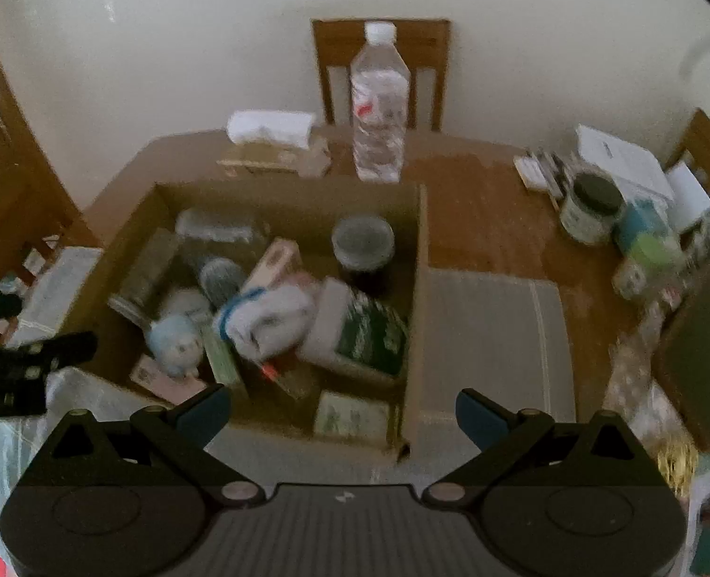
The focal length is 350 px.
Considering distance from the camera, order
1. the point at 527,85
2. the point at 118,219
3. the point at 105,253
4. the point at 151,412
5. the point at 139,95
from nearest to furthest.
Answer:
1. the point at 151,412
2. the point at 105,253
3. the point at 118,219
4. the point at 527,85
5. the point at 139,95

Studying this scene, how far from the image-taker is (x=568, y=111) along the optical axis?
86.1 centimetres

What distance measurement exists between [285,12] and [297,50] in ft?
0.460

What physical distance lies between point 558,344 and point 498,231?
0.532ft

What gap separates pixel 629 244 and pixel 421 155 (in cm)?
33.2

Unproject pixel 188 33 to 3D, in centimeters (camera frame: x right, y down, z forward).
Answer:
(-54.9, -87.2, 84.7)

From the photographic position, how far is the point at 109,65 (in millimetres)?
924

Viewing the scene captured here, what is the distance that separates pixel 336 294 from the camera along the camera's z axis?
0.269 metres

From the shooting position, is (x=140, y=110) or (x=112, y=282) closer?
(x=112, y=282)

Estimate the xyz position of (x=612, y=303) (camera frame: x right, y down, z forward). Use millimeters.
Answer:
(305, 14, 333)

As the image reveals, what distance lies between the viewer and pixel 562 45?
27.40 inches

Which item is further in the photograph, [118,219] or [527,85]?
[527,85]

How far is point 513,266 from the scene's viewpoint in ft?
1.220

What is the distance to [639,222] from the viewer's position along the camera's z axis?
322mm

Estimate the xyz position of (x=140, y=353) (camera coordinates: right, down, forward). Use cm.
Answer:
(-23.0, 6.7, 32.1)

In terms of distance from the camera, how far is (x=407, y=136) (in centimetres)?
55.0

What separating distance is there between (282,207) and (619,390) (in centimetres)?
35.9

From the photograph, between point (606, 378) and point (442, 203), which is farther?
point (442, 203)

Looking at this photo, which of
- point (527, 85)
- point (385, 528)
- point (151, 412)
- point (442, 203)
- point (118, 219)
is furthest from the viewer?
point (527, 85)

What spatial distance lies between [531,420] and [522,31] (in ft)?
3.540

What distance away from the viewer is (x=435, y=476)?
244 millimetres

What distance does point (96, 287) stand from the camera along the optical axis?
26.1 cm

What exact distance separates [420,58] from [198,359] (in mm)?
961
